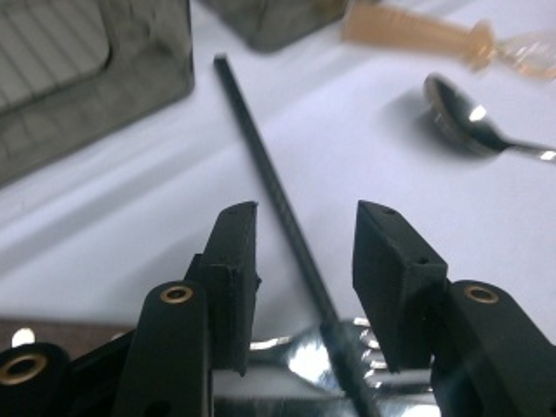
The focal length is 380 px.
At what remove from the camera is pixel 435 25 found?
0.197 meters

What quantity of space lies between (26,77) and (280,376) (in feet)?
0.530

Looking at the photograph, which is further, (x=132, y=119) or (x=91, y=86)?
(x=132, y=119)

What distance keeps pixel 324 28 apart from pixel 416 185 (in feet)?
0.335

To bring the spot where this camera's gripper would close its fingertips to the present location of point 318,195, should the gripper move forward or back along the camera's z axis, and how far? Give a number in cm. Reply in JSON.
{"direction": "forward", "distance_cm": 4.1}

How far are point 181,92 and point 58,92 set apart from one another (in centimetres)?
5.2

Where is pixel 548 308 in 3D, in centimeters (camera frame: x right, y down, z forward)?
(10.3, 3.8, 14.5)

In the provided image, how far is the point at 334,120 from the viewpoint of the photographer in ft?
0.572

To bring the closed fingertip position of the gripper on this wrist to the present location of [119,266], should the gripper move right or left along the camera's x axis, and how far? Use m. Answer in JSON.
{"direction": "left", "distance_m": 0.064}

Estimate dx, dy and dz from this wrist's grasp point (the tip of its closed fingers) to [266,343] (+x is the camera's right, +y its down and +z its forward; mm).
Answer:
(-12, 37, 11)

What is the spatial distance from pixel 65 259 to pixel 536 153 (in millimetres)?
209

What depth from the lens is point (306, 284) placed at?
13.6cm

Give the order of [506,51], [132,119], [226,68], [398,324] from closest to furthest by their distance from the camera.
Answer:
1. [398,324]
2. [132,119]
3. [226,68]
4. [506,51]

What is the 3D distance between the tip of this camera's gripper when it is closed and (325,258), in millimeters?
32

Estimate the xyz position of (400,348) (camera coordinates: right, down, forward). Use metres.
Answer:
(0.025, 0.028, 0.076)

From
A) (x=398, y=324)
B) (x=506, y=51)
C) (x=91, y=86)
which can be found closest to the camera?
(x=398, y=324)

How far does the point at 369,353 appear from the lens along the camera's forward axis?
0.415 ft

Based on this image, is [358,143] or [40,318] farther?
[358,143]

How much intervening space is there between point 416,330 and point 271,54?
0.156 meters

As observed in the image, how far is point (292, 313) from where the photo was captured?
0.131 meters

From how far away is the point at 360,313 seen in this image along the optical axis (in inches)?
5.29

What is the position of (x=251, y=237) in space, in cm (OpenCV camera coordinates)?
(-0.6, 0.7, 9.0)

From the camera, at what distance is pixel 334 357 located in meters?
0.124

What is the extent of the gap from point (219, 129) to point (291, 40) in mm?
65

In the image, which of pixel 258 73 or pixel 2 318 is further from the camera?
pixel 258 73

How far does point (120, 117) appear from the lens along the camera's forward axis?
0.150 meters

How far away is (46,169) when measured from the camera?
144mm
